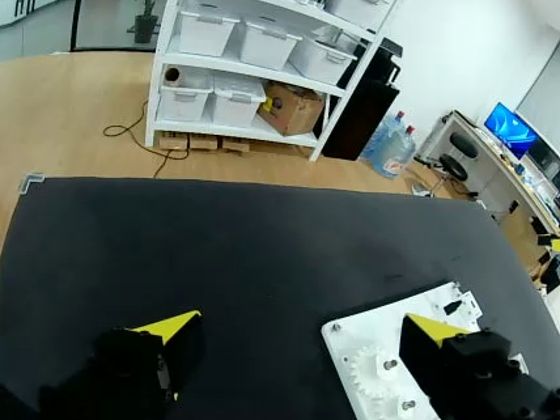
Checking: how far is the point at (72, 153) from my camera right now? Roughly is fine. 46in
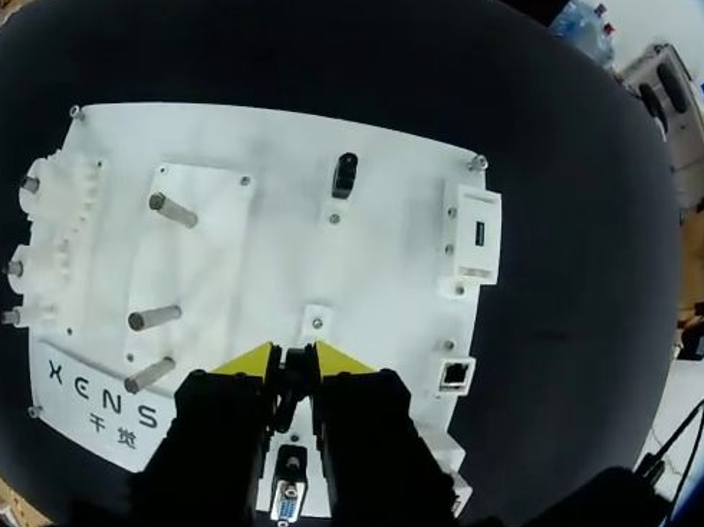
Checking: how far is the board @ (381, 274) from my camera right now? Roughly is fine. 6in
